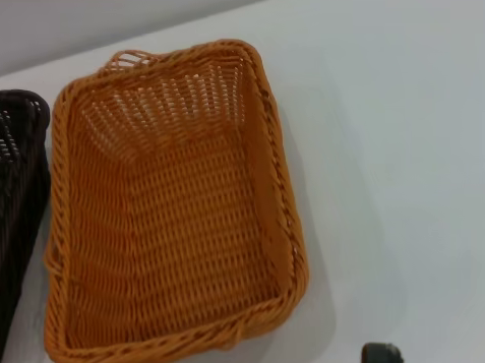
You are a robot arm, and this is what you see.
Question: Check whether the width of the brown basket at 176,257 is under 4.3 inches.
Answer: No

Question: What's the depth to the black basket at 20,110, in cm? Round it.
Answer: Roughly 60 centimetres

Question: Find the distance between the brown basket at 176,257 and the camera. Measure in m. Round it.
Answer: Roughly 0.55 metres

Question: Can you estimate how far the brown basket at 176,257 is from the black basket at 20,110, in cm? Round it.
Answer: Roughly 22 centimetres

